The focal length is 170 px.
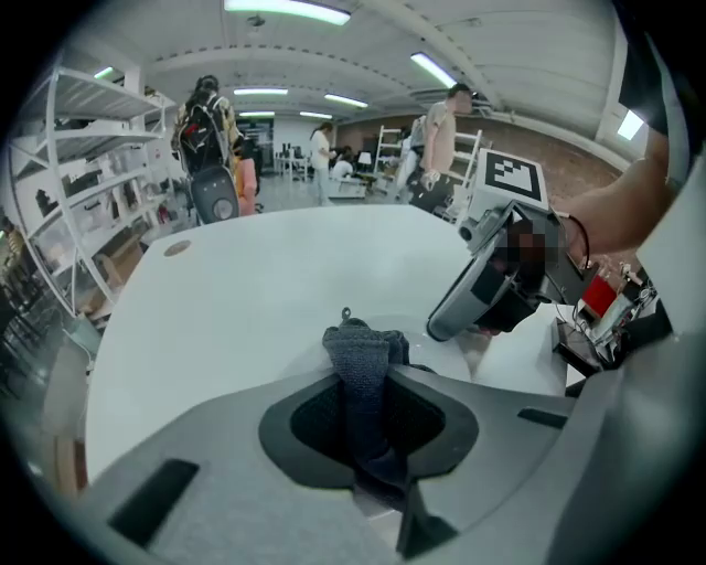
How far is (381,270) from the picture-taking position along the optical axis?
0.258 meters

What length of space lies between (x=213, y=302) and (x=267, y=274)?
0.077m

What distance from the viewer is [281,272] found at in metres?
0.218

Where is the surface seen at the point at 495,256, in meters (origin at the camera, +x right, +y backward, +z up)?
(0.119, -0.119, 0.022)

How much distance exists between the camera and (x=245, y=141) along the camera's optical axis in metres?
1.547

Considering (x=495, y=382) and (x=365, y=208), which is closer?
(x=495, y=382)

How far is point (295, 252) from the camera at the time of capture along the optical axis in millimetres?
259

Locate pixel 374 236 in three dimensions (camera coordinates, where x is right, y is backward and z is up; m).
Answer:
(0.036, -0.348, 0.098)

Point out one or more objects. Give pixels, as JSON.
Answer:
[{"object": "plate", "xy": [436, 347]}, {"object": "cloth", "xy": [356, 347]}]

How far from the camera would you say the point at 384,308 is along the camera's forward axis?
0.200 metres

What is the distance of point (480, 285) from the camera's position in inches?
4.84

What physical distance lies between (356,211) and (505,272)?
0.411 meters

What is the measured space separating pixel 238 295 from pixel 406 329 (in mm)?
201

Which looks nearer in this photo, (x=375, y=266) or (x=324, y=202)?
(x=375, y=266)

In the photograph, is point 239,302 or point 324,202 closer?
point 239,302

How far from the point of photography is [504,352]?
0.566 ft

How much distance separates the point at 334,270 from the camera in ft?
0.785

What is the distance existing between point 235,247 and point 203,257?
2.18 inches
